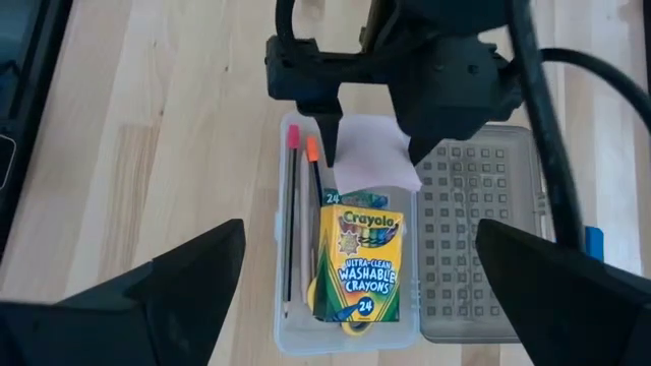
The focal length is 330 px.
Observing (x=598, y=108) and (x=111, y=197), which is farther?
(x=598, y=108)

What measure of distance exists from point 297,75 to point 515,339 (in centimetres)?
35.5

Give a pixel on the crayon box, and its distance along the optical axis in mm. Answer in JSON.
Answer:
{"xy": [358, 258], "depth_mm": 276}

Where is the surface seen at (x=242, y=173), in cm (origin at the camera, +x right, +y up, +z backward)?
(-8.4, 1.1, -31.4)

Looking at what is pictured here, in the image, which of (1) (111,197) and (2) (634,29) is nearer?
(1) (111,197)

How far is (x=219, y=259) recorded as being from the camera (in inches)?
3.64

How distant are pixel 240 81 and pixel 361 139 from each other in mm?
139

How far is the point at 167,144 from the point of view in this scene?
30.1 centimetres

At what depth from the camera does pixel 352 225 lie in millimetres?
281

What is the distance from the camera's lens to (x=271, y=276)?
30.4 centimetres

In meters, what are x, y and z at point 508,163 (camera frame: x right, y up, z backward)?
(0.211, 0.026, -0.386)

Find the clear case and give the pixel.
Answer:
[280, 304]

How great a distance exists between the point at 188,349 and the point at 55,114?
0.31 m

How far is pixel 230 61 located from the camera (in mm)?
329

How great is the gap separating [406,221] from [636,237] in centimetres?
33.9

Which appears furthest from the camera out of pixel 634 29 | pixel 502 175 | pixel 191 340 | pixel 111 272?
pixel 634 29

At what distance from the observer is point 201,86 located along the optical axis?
318 millimetres

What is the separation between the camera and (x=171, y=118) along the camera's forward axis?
1.004 ft

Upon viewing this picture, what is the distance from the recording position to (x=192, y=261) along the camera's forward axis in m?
0.08
